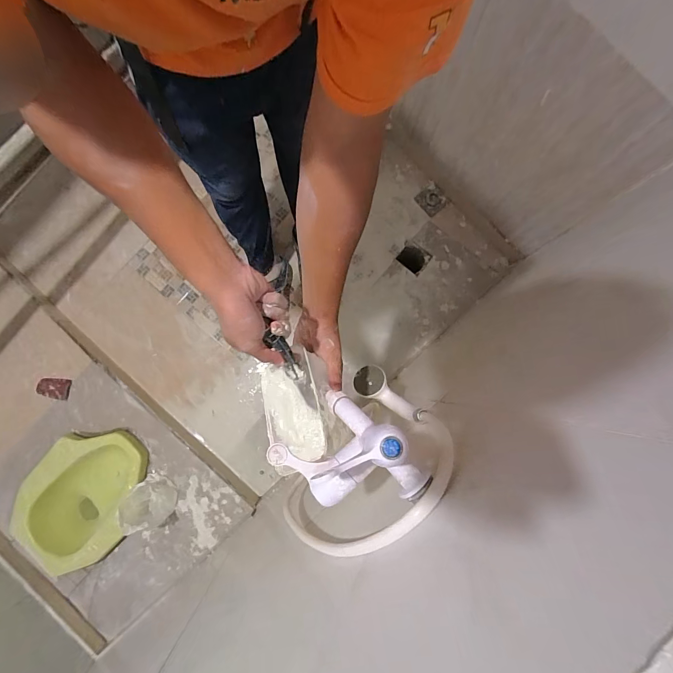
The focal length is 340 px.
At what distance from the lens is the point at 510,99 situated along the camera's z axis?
928 mm

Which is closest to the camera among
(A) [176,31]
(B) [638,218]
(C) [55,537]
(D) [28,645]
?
(A) [176,31]

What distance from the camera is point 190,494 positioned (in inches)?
41.84

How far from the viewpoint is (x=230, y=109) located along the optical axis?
63.7 centimetres

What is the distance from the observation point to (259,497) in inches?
43.73

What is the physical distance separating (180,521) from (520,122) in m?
1.52

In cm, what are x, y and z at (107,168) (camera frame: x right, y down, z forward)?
(-21.8, -15.7, 32.4)

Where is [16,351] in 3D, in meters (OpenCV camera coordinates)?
(-1.097, 0.054, 1.124)

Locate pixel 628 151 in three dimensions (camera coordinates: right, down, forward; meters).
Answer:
(0.636, -0.400, 0.794)

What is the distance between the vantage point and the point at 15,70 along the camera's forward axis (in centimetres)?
128.3

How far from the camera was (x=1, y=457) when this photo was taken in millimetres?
1074

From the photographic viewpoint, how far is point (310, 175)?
1.360 ft

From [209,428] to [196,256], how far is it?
3.132 feet

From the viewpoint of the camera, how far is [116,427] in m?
1.08

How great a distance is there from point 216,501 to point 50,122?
1055mm

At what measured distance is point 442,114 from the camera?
1.14 metres

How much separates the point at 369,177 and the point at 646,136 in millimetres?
726

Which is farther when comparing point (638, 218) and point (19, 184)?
point (19, 184)

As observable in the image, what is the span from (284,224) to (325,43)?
1.01 metres

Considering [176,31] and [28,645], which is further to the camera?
[28,645]

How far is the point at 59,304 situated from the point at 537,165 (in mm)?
1604

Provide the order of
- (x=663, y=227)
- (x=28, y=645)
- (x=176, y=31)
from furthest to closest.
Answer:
(x=28, y=645) > (x=663, y=227) > (x=176, y=31)
